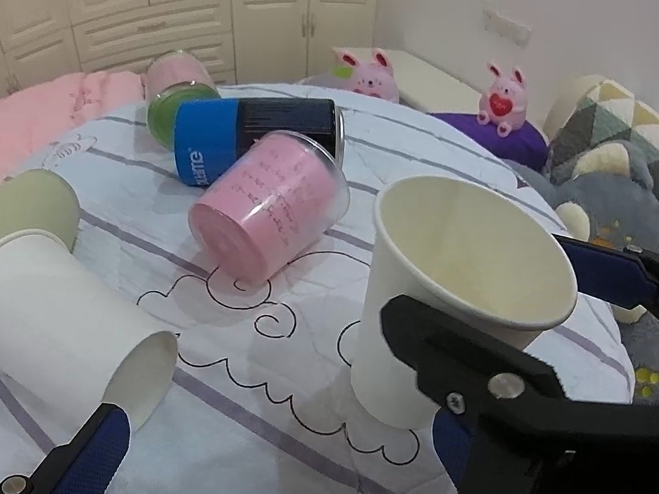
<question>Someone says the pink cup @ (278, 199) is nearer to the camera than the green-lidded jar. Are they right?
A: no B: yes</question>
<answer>B</answer>
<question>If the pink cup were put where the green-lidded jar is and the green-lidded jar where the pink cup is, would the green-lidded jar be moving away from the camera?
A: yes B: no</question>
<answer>B</answer>
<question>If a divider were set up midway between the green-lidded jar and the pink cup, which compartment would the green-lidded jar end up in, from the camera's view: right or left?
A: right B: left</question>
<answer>B</answer>
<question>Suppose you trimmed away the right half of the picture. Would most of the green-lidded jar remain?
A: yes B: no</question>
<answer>A</answer>
